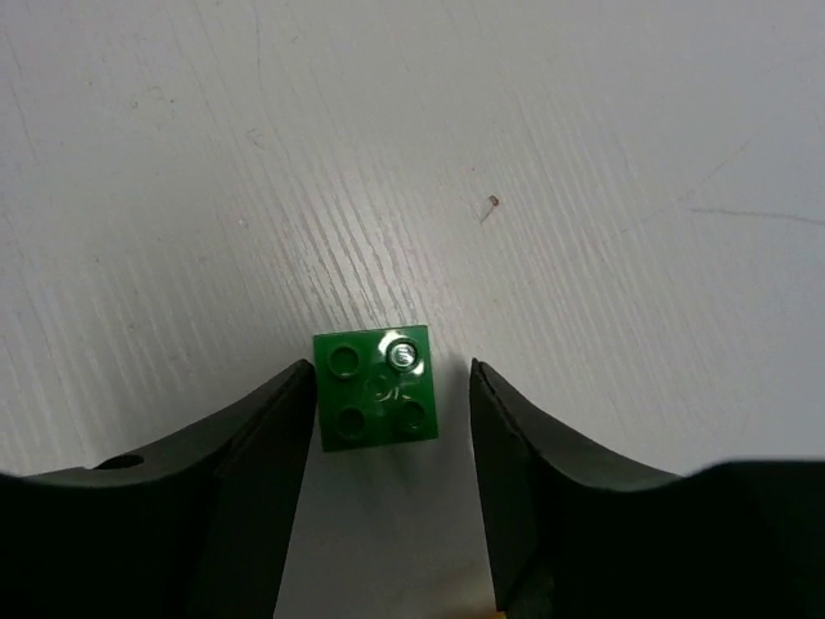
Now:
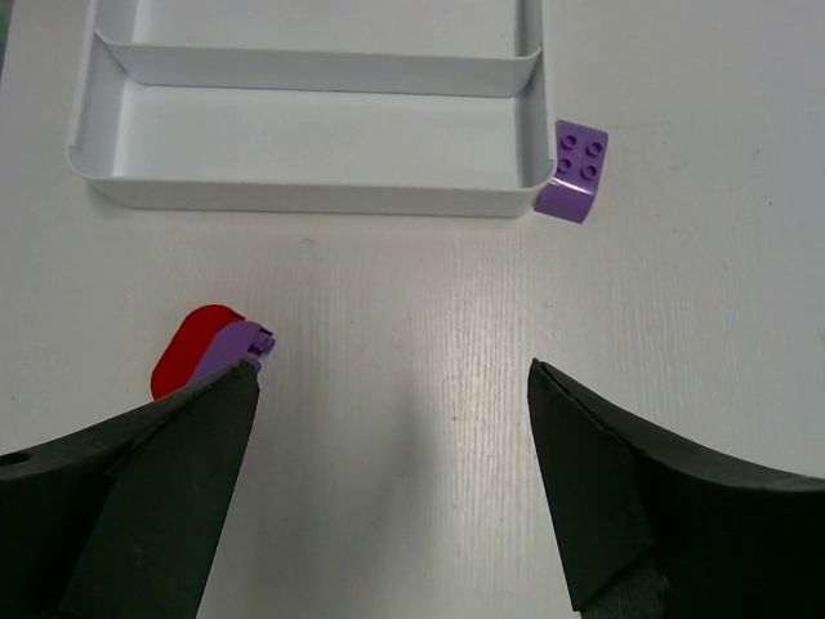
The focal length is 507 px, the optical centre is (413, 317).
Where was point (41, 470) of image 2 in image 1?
on the gripper
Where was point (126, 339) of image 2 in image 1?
out of view
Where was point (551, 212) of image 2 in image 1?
out of view
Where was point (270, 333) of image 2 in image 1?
out of view
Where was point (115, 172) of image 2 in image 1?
out of view
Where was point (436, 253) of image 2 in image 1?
out of view
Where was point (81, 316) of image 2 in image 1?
out of view
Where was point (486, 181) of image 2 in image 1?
out of view
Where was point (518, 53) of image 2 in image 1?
out of view
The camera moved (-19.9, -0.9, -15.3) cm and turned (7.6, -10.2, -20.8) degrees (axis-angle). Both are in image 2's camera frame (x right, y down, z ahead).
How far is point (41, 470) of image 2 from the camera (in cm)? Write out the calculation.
In image 1: it moves with the camera, so can't triangulate
Estimated depth ≈ 7.1 cm
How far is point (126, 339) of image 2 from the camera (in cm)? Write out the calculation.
In image 1: out of view, so can't triangulate
Estimated depth ≈ 29.7 cm
